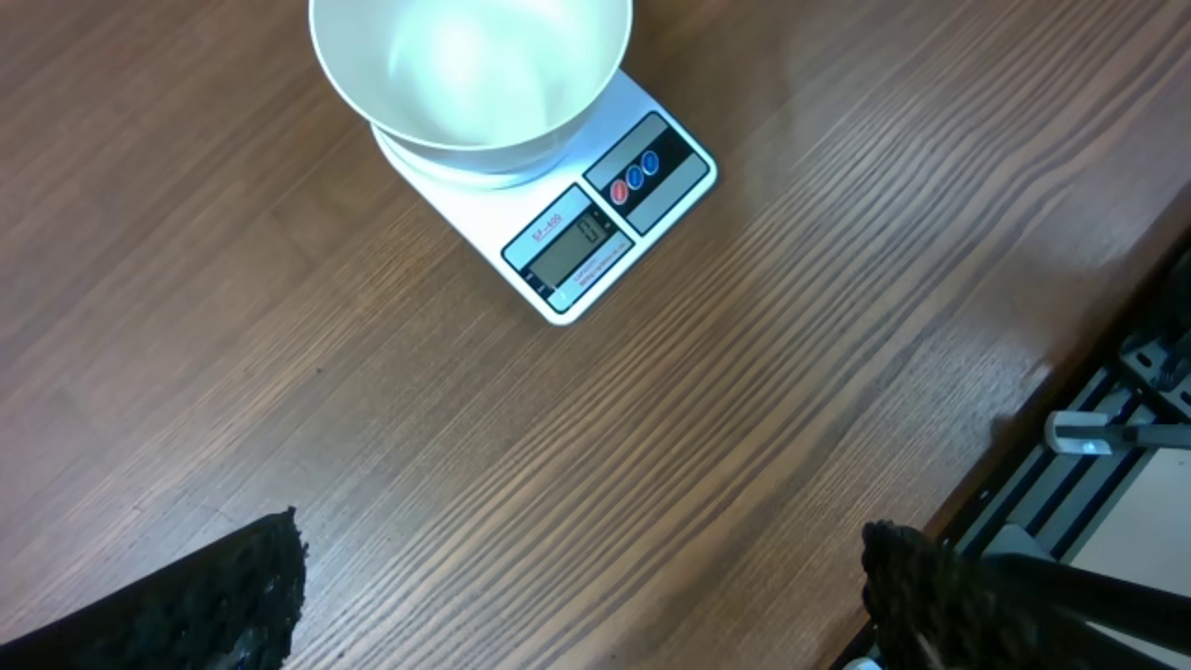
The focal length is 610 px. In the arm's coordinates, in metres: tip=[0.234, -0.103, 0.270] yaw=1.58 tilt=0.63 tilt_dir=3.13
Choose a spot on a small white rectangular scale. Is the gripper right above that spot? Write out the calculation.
Small white rectangular scale: at (564, 229)
Going straight down, the gripper lands at: (585, 470)
Gap right in the picture ~ -0.016 m
Gap up in the picture ~ 0.147 m
Picture right, in the arm's axes = (cos(yaw), sin(yaw)) = (cos(1.58), sin(1.58)) = (-0.009, 1.000)
Picture up, in the arm's axes = (-sin(yaw), cos(yaw)) = (-1.000, -0.009)
Move = gap right * picture right + gap up * picture up = -0.016 * (-0.009, 1.000) + 0.147 * (-1.000, -0.009) = (-0.147, -0.017) m
New position = tip + move = (0.234, -0.103) + (-0.147, -0.017) = (0.087, -0.120) m
Distance to move = sqrt((-0.147)**2 + (-0.017)**2) = 0.148 m
Lined up (within 0.02 m)? 0.148 >= 0.02, so no
